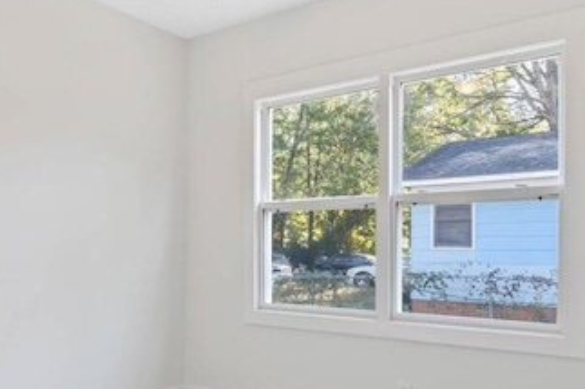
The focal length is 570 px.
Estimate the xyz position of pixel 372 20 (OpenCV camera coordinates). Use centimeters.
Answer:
(44, -102, 366)

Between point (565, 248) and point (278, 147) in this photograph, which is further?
point (278, 147)

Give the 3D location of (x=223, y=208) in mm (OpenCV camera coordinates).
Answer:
(-507, 109, 4124)

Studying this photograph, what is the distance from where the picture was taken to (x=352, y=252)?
3.72m

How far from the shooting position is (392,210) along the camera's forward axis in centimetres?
355

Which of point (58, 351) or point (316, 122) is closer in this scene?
point (58, 351)

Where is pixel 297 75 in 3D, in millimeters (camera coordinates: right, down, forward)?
(11, -765, 3884)

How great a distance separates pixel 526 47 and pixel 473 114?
401mm

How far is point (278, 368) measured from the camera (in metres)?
3.78

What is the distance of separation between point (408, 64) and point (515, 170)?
0.84 m

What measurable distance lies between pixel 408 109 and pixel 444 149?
0.33 metres

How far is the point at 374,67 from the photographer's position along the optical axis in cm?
363

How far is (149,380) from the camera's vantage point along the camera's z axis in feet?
12.6

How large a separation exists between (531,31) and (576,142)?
1.98 ft

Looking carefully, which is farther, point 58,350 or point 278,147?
point 278,147

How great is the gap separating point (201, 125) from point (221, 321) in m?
1.45

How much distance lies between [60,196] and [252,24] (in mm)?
1796

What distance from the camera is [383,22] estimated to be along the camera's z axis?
363cm

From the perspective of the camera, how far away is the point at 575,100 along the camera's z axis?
3.09m

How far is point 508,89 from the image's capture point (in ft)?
11.0

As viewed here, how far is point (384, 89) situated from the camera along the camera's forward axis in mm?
3613
